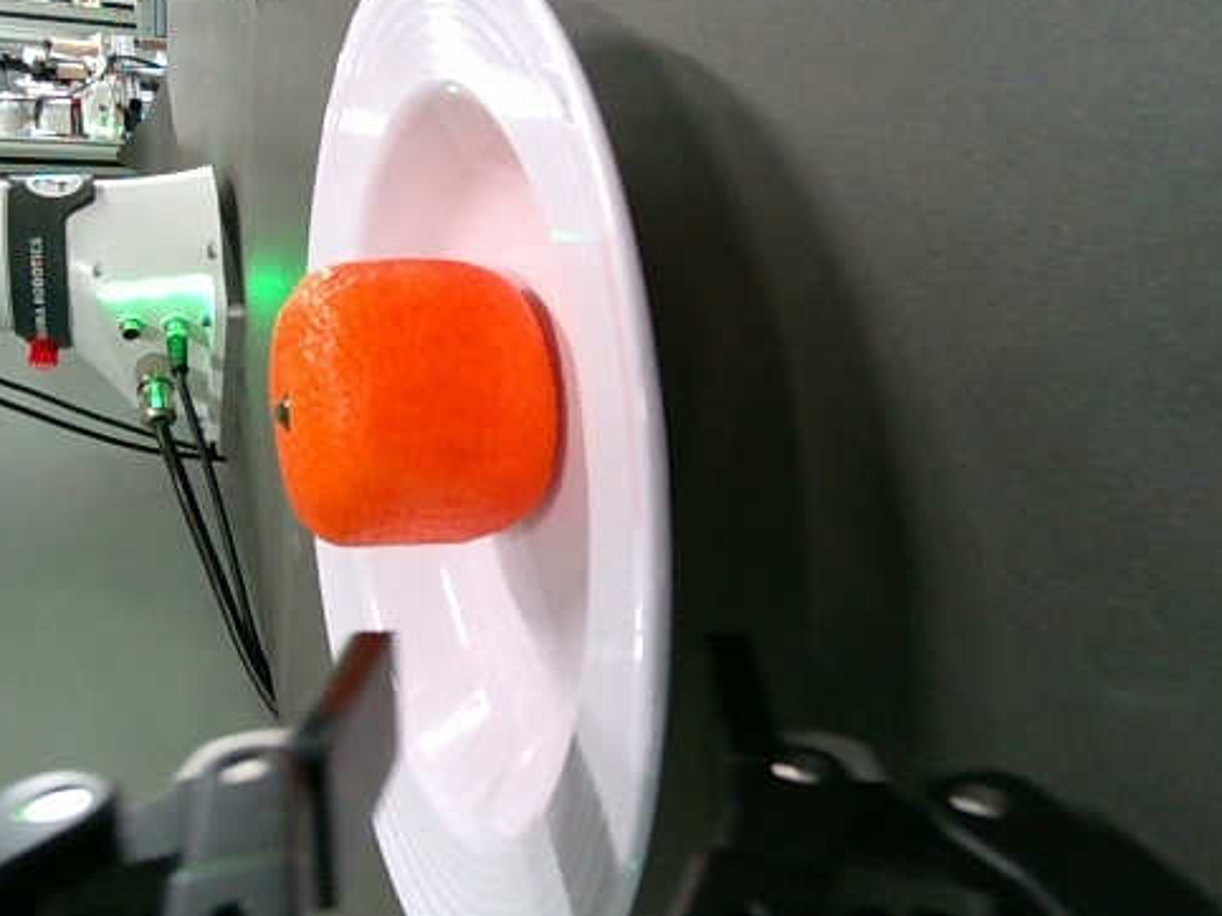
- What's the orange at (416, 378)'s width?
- 6.0 cm
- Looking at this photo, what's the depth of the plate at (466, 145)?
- 21.7 cm
